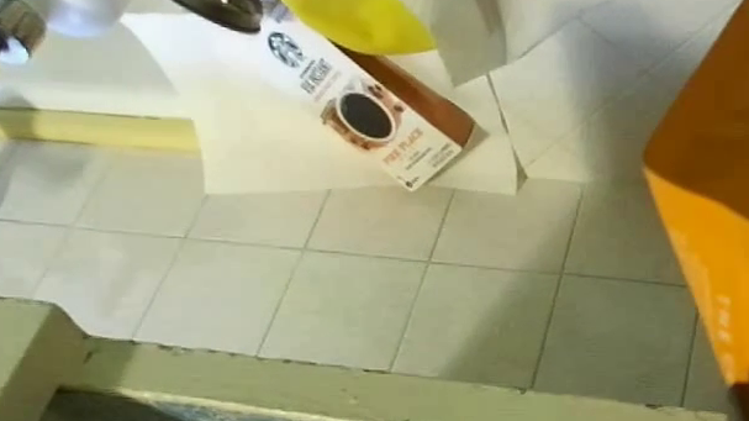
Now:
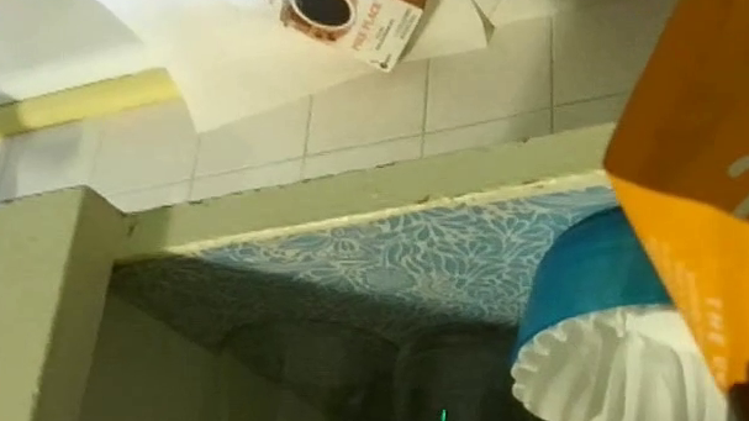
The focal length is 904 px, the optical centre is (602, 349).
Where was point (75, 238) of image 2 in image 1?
[25, 359]
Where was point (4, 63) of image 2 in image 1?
[36, 74]
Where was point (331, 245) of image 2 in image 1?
out of view
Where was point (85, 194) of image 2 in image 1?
[51, 311]
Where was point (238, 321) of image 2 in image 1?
out of view
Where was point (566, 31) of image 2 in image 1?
[595, 202]
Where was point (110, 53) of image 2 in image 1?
[144, 94]
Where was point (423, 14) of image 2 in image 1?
[462, 150]
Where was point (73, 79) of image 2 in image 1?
[99, 105]
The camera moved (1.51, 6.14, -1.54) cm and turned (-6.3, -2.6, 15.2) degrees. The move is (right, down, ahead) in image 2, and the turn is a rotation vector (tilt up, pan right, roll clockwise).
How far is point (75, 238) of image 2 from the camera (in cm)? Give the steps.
In image 1: (25, 359)
Lens distortion: small
With the camera's turn undone = (25, 359) rotated by (6.3, 2.6, -15.2) degrees = (92, 403)
Disparity in y = 403 - 238 = 165 px
Pixels from centre = 403 - 349 = 54 px
Depth = (focal length × move down - pixels from centre × move ahead) / disparity = (904 × 6.14 - 54 × (-1.54)) / 165 = (5550.56 - (-83.16)) / 165 = 5633.72 / 165 = 34.1 cm
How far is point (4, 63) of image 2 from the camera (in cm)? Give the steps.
In image 1: (36, 74)
Lens distortion: small
With the camera's turn undone = (36, 74) rotated by (6.3, 2.6, -15.2) degrees = (10, 128)
Disparity in y = 128 - 63 = 65 px
Pixels from centre = 128 - 349 = -221 px
Depth = (focal length × move down - pixels from centre × move ahead) / disparity = (904 × 6.14 - (-221) × (-1.54)) / 65 = (5550.56 - 340.34) / 65 = 5210.22 / 65 = 80.2 cm
